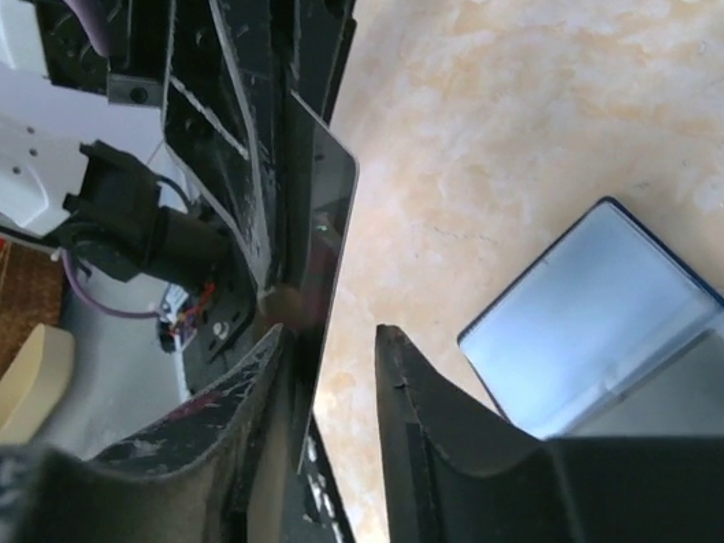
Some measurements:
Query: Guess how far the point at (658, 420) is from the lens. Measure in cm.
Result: I'd estimate 21.9 centimetres.
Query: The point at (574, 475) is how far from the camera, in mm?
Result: About 34 millimetres.
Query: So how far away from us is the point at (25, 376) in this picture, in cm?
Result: Roughly 72.4 centimetres from the viewpoint.
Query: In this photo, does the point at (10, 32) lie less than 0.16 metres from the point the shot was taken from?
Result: No.
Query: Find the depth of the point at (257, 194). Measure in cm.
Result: The depth is 15.3 centimetres.
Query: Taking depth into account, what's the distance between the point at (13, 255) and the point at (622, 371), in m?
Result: I get 0.830 metres.
